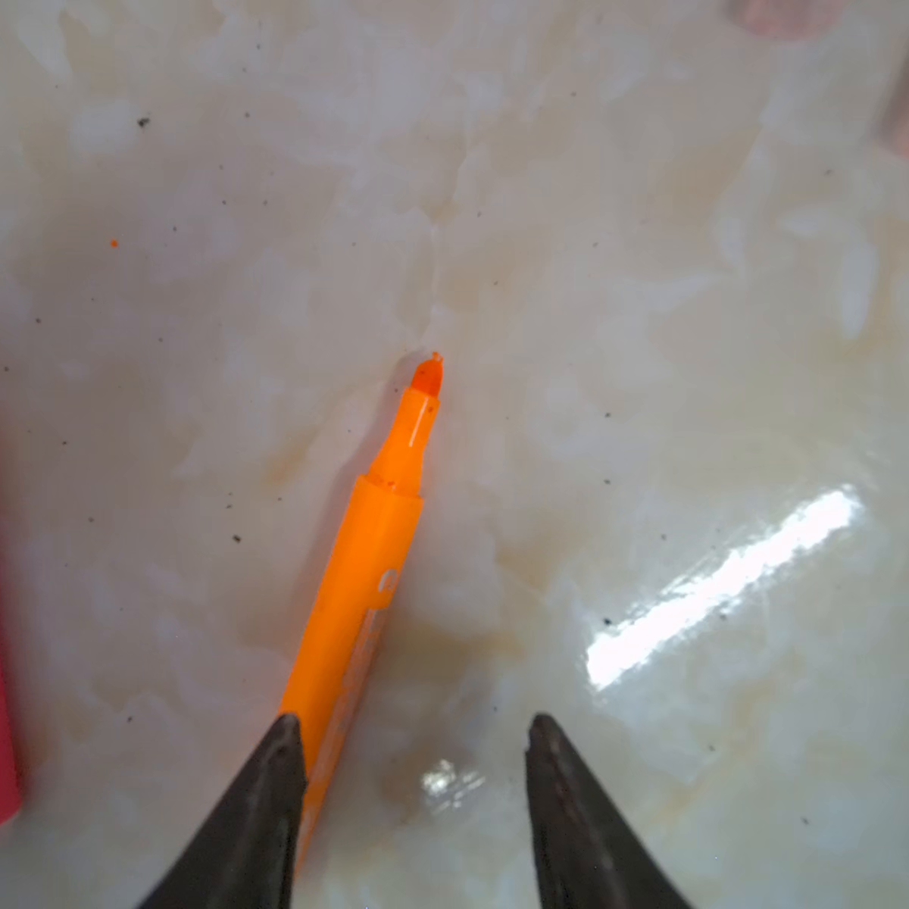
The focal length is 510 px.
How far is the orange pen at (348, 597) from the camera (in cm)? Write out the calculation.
Actual span ≈ 1.5 cm
Endpoints: (319, 588), (387, 611)
Span in the image = √((387 - 319)² + (611 - 588)²) = 72 px
Distance from the camera = focal length · actual span / span in the image = 510 · 1.5 / 72 = 10.6 cm
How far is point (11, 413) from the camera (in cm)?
12.4
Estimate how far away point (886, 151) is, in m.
0.102
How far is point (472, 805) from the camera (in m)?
0.115
